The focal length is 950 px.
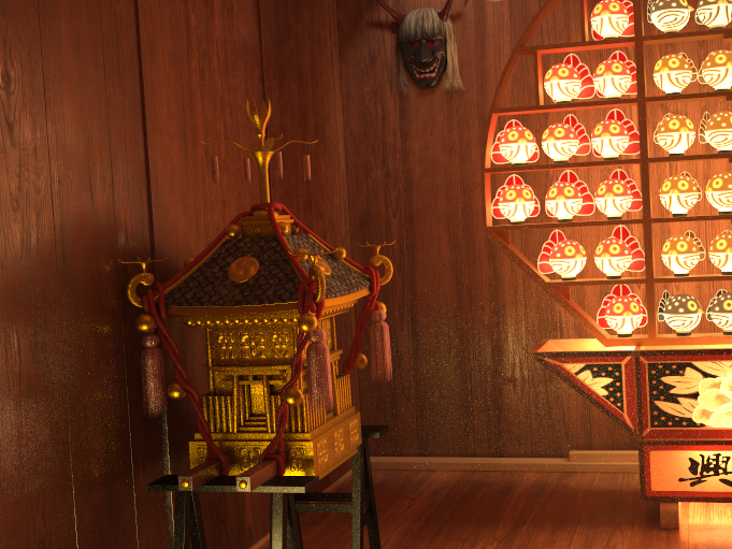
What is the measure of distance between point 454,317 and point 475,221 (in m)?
0.44

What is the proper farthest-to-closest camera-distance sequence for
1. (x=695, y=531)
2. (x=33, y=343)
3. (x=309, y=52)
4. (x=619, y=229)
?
(x=309, y=52), (x=619, y=229), (x=695, y=531), (x=33, y=343)

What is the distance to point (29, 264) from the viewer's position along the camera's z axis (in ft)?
7.91

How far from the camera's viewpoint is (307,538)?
11.5ft

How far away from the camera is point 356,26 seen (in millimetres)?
4339

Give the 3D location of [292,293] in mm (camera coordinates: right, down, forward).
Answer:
(-195, 52, 2638)

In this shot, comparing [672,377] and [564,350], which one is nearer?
[672,377]

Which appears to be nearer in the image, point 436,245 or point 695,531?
point 695,531

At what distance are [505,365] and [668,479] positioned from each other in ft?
3.56

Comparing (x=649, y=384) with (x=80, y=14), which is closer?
(x=80, y=14)

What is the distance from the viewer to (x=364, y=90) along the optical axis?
4.35 metres

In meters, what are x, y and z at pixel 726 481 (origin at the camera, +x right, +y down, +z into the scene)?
(1.26, 0.73, 3.22)

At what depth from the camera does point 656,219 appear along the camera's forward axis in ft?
11.0

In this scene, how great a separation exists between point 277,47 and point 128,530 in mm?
1909

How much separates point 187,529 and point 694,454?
1.73m

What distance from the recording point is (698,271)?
391cm

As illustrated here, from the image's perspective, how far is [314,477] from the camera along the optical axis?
2624 mm

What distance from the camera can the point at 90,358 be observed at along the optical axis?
262 centimetres

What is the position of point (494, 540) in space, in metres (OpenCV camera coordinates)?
(0.45, 0.92, 3.29)

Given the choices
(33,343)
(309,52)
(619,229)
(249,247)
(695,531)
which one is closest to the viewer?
(33,343)

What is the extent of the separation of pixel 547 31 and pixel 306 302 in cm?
207

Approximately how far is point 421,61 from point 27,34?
6.76ft

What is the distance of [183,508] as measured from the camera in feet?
8.81
